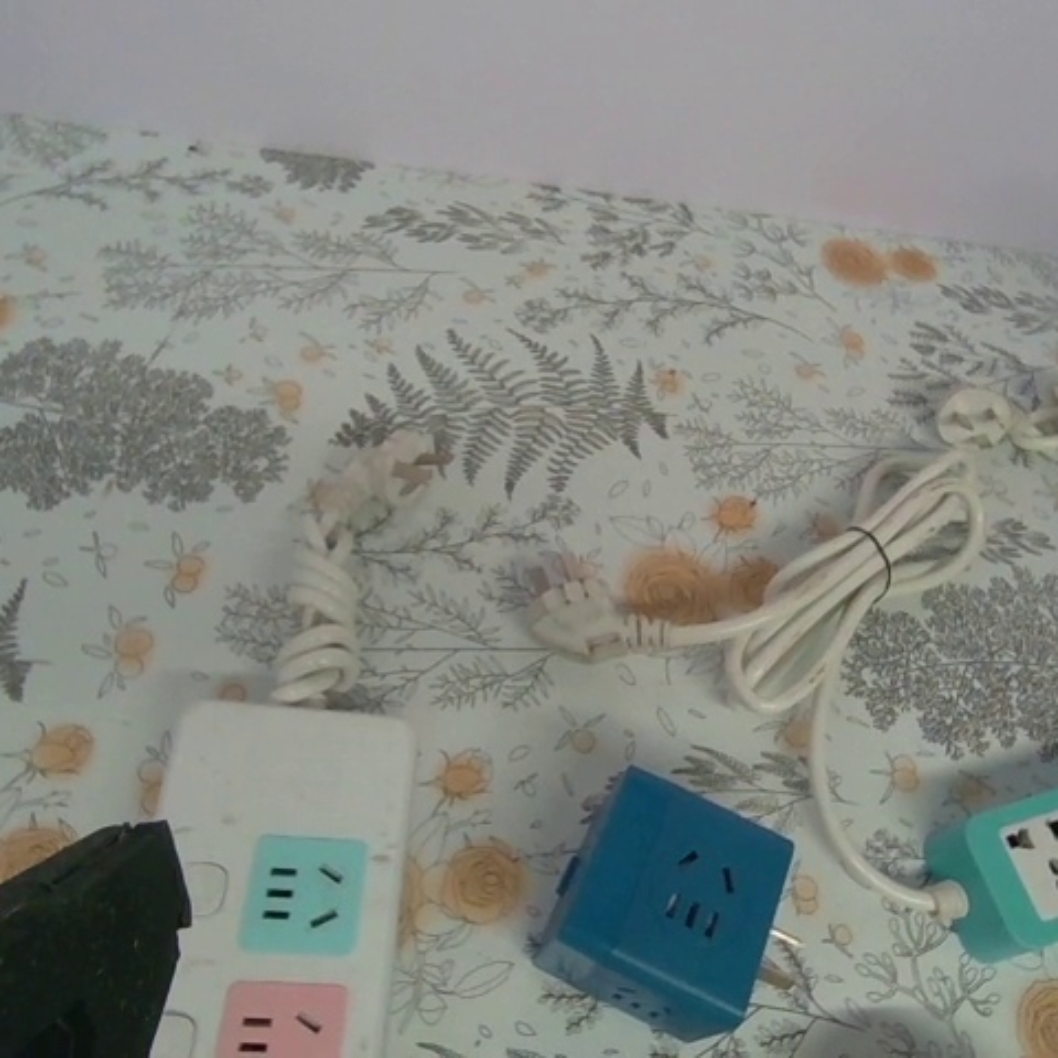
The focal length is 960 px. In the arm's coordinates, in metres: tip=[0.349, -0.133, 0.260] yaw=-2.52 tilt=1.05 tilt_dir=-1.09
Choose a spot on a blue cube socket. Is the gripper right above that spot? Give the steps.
Blue cube socket: pixel (655, 937)
Spot straight below the gripper: below the image
Gap right in the image ≈ 0.056 m
Gap up in the image ≈ 0.032 m
Image right, in the arm's axes = (cos(yaw), sin(yaw)) = (cos(-2.52), sin(-2.52)) = (-0.813, -0.582)
Image up, in the arm's axes = (-sin(yaw), cos(yaw)) = (0.582, -0.813)
Move = gap right × image right + gap up × image up = 0.056 × (-0.813, -0.582) + 0.032 × (0.582, -0.813) = (-0.027, -0.059) m
New position = tip + move = (0.349, -0.133) + (-0.027, -0.059) = (0.322, -0.192) m
Length of the move = √((-0.027)² + (-0.059)²) = 0.065 m
Lined up (within 0.02 m)? 0.065 ≥ 0.02, so no
